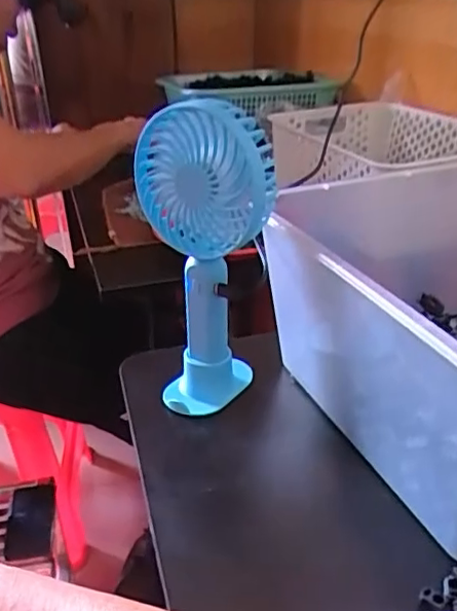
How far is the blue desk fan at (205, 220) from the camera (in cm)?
44.4
